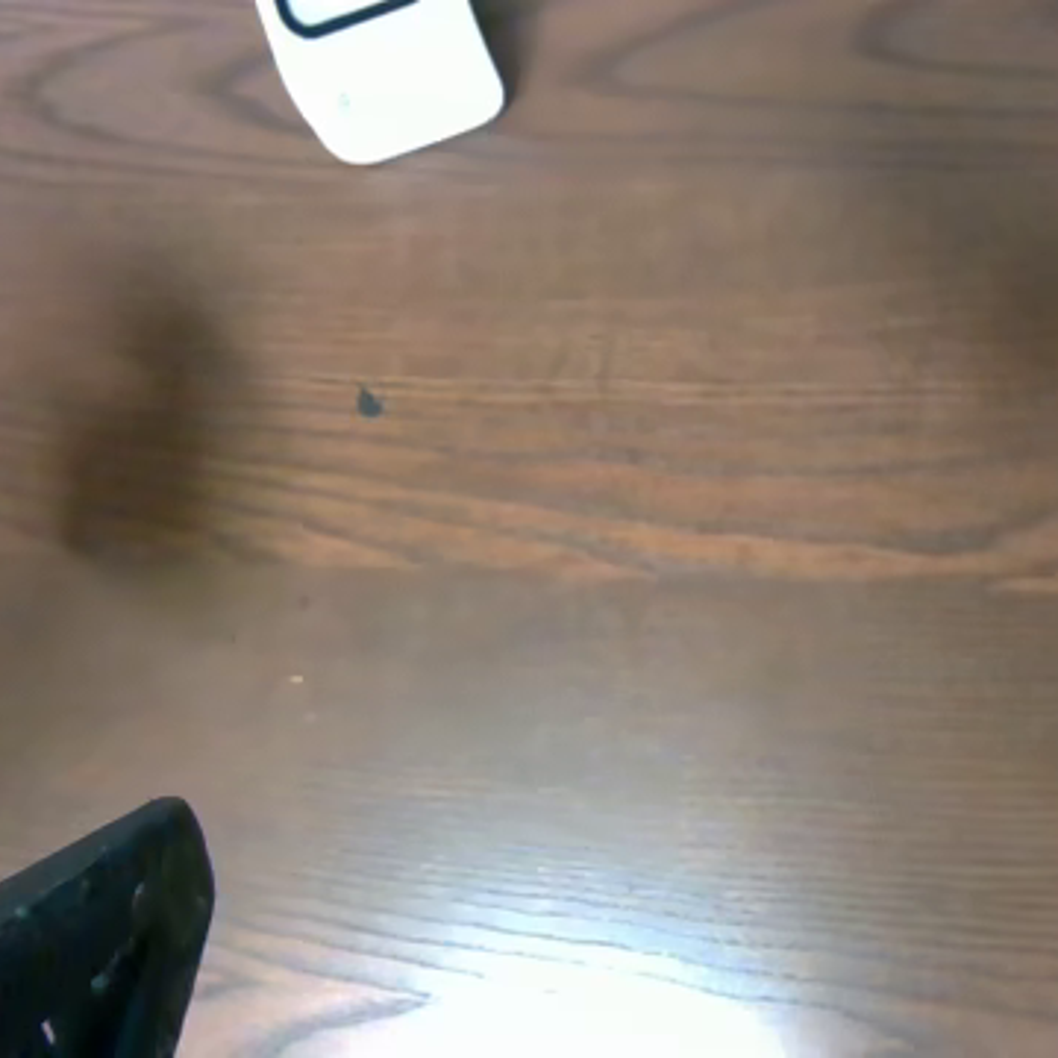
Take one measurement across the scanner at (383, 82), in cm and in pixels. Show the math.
Physical span ~ 9.3 cm
Edge pixels: (286, 82), (501, 82)
Apparent span = 501 - 286 = 215 px
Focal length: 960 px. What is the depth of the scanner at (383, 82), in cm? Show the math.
Depth = focal length * physical span / apparent span = 960 * 9.3 / 215 = 41.5 cm
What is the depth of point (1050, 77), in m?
0.426
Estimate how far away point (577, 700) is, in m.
0.407
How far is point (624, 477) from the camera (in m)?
0.421
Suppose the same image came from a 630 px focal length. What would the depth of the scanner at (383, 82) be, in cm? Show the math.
Depth = focal length * physical span / apparent span = 630 * 9.3 / 215 = 27.3 cm
